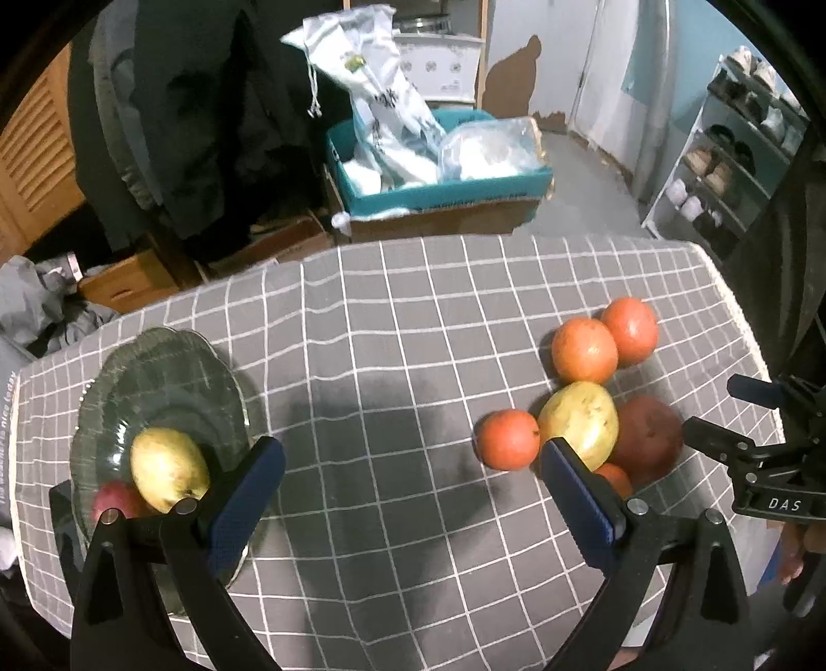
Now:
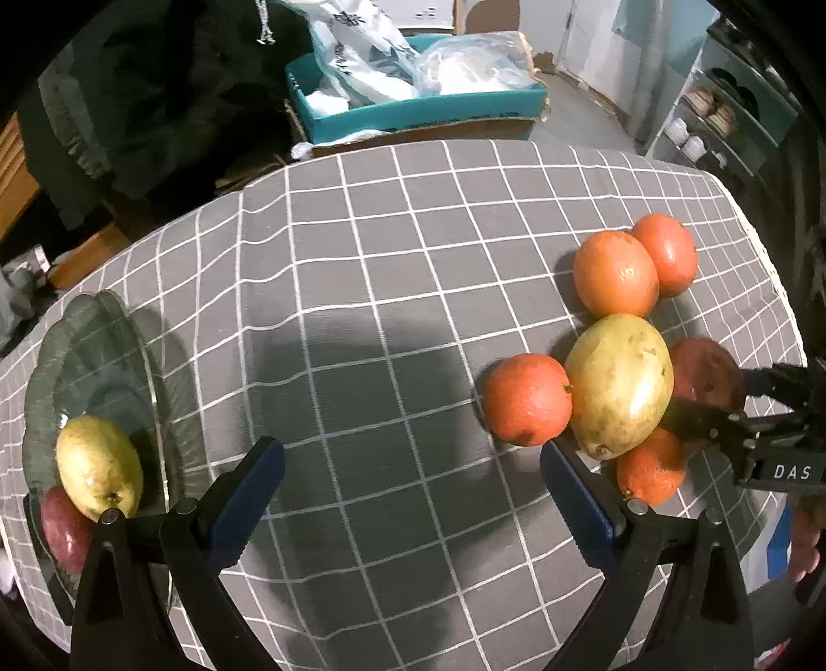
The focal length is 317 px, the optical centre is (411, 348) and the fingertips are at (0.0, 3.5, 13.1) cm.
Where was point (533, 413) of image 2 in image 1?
[511, 449]
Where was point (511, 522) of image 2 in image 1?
[495, 525]
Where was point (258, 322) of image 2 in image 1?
[322, 374]
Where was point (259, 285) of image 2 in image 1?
[321, 346]
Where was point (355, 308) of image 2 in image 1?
[393, 370]
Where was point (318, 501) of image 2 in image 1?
[363, 500]
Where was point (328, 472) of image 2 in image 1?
[371, 480]
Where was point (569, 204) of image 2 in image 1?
[557, 289]
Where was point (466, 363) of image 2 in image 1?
[468, 413]
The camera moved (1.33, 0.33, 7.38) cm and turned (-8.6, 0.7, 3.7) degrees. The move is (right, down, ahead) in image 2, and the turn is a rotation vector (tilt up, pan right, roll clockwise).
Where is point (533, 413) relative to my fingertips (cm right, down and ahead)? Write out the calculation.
In image 1: (511, 449)
Lens distortion: small
Without the rotation = (511, 449) rotated by (8.6, -0.7, -3.7) degrees = (508, 392)
Shift in x = 508 − 533 = -25 px
Pixels from centre = 508 − 411 = 97 px
Depth = (focal length × move right − pixels from centre × move ahead) / shift = (317 × 1.33 − 97 × 7.38) / (-25) = (421.61 − 715.86) / (-25) = -294.25 / (-25) = 11.8 cm
Right of the camera ≈ 4.9 cm
Down from the camera ≈ 2.6 cm
From the fingertips = (right, down, depth) − fingertips = (4.9, 2.6, 11.8) − (0.0, 3.5, 13.1) = (4.9, -0.9, -1.3) cm
Between the fingers? maybe
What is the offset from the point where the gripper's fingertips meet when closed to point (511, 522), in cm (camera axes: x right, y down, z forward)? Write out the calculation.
In image 1: (495, 525)
Lens distortion: too large to triangulate
Depth ≈ 14.0 cm
Right of the camera ≈ 5.2 cm
Down from the camera ≈ 9.0 cm
From the fingertips = (right, down, depth) − fingertips = (5.2, 9.0, 14.0) − (0.0, 3.5, 13.1) = (5.2, 5.5, 0.9) cm
Between the fingers? no
